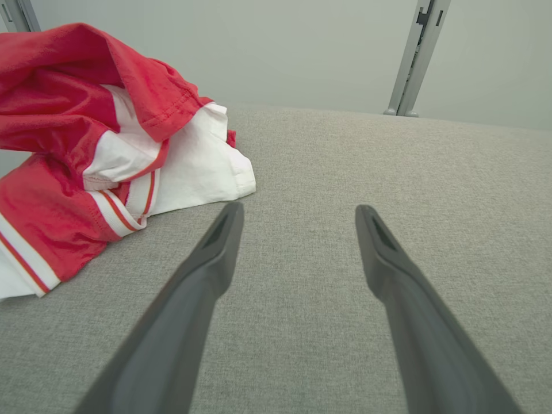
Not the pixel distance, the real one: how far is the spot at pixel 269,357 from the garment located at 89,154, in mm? roughly 191 millimetres
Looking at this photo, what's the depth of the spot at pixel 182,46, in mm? About 739 millimetres.
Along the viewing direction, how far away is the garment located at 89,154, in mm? Maybe 207 millimetres.
